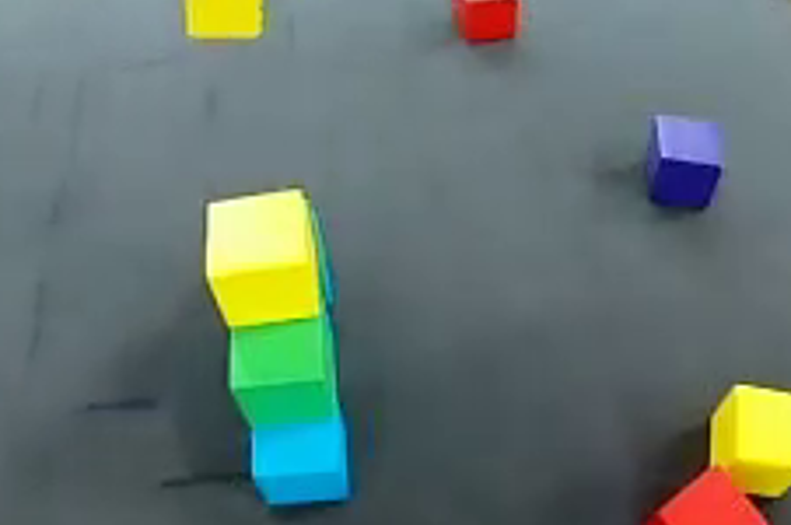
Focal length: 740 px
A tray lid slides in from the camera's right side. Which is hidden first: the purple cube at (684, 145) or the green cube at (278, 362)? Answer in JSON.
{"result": "the purple cube"}
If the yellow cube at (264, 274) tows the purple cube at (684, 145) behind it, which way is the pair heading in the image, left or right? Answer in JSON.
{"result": "left"}
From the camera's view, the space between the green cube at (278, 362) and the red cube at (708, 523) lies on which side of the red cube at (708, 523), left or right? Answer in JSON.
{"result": "left"}
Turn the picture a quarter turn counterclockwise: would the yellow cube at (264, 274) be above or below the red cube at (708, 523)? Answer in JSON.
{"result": "below"}
